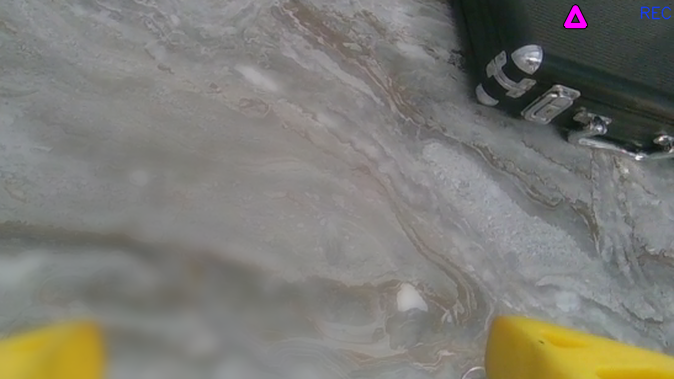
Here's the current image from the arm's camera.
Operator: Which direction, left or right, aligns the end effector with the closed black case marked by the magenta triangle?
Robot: Right.
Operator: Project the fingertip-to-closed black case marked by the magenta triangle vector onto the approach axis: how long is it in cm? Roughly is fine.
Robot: 35 centimeters.
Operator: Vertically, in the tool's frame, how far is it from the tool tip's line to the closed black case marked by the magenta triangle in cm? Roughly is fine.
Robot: Up: 1 centimeter.
